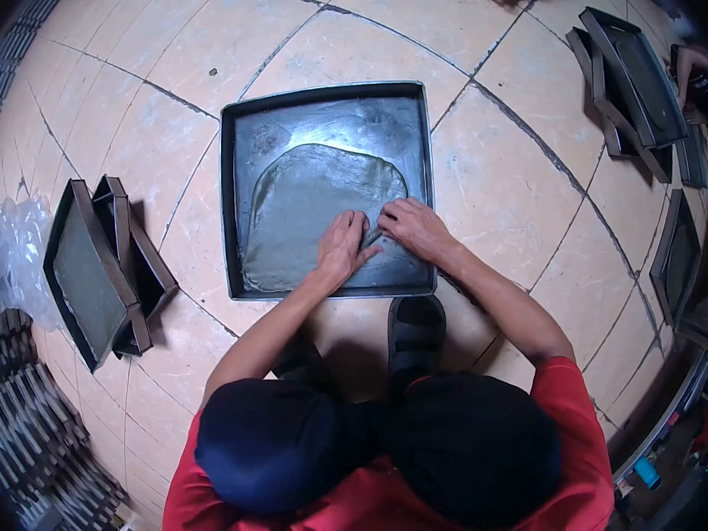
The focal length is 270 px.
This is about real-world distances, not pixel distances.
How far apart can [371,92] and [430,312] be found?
460 millimetres

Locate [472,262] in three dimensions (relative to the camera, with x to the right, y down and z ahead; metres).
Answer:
(0.189, -0.006, 0.407)

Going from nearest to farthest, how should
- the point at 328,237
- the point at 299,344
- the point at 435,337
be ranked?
the point at 328,237 < the point at 435,337 < the point at 299,344

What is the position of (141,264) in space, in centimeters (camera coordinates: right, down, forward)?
(-50.6, -0.4, 50.4)

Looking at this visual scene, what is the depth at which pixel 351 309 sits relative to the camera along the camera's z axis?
0.565m

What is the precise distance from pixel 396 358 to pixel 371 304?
124 millimetres

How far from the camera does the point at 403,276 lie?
1.802 feet

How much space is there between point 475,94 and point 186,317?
2.888 feet

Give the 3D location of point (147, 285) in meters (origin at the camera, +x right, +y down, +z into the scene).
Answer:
(-0.502, 0.048, 0.520)

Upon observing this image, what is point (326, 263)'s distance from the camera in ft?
1.478

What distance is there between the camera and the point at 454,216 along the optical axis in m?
0.516

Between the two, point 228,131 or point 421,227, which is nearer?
point 421,227

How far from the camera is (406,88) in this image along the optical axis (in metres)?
0.464

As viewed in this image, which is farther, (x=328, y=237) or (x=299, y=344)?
(x=299, y=344)

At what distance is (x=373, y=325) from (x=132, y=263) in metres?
0.595

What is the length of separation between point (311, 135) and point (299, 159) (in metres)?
0.056

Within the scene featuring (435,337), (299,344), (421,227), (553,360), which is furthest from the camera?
(299,344)

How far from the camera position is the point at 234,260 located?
1.785ft

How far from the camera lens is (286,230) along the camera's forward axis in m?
0.532

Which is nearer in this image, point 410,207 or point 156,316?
point 410,207

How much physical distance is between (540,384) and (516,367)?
1.268ft

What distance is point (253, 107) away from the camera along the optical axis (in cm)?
46.0

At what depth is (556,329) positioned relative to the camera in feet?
1.009
